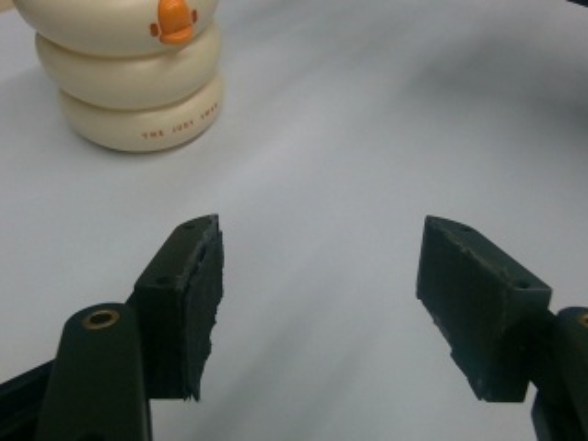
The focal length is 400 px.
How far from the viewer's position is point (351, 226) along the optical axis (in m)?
0.24

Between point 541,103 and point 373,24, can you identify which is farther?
point 373,24

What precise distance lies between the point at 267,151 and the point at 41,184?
0.14m

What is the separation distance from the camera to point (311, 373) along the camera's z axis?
0.604 feet

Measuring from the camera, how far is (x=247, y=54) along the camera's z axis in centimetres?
32.7

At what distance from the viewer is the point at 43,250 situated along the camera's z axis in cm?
20.4

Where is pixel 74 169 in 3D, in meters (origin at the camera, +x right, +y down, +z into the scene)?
(-0.132, -0.030, 0.236)

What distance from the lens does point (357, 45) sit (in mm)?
354

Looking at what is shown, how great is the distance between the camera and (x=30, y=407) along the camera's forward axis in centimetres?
6.2

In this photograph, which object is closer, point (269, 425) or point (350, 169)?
point (269, 425)

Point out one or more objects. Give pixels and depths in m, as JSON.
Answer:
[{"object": "cup", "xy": [131, 83], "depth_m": 0.206}]

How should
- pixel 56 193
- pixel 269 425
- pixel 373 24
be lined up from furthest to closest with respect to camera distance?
pixel 373 24, pixel 56 193, pixel 269 425

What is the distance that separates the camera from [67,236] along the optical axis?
8.27 inches

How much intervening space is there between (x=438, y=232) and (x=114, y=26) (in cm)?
17.2

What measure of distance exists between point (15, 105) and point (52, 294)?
5.96 inches

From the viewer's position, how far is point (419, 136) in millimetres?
291

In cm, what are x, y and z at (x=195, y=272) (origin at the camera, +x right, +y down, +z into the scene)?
(-1.9, 1.0, 7.9)
